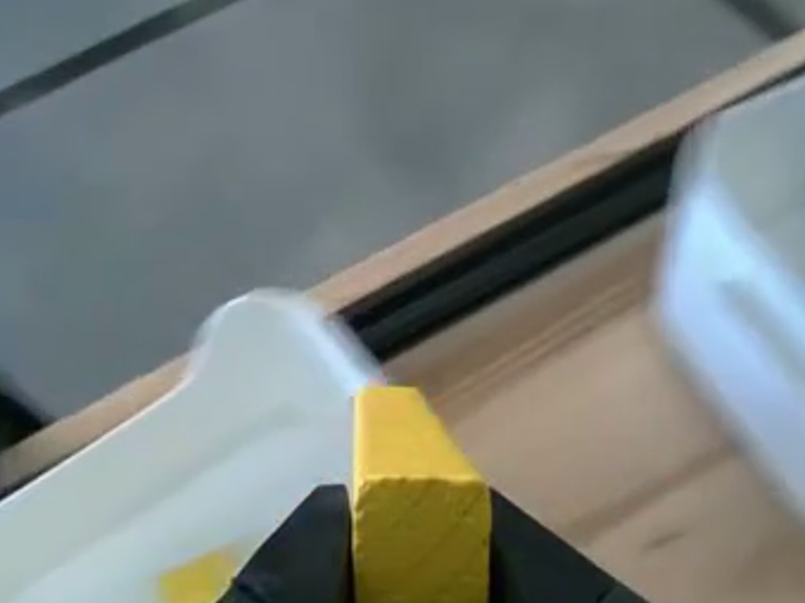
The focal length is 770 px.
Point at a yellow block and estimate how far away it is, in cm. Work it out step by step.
Location: (421, 516)
Opposite edges: (355, 562), (487, 562)
Size in the image = 487 - 355 = 132 px
True size ~ 1.4 cm
Distance from the camera = focal length * true size / size in the image = 770 * 1.4 / 132 = 8.2 cm
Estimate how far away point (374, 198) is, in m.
1.41
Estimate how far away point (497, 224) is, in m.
0.30
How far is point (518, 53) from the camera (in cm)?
150.9
